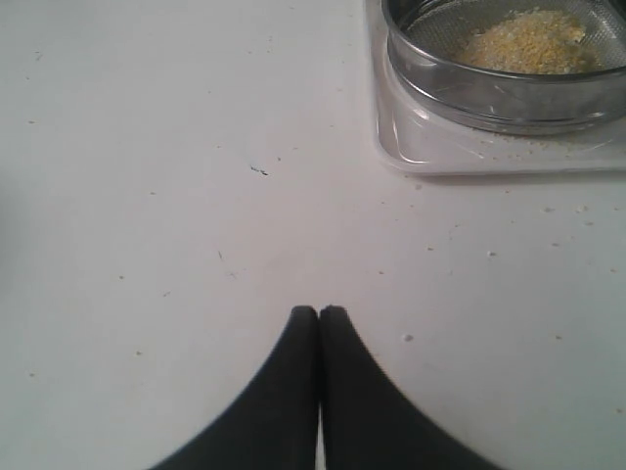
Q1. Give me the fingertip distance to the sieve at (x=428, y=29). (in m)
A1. Approximately 0.363 m.

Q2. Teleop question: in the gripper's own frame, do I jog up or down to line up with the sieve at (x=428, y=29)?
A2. Up.

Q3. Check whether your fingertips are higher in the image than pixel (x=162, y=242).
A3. No.

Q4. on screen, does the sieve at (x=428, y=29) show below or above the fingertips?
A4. Above.

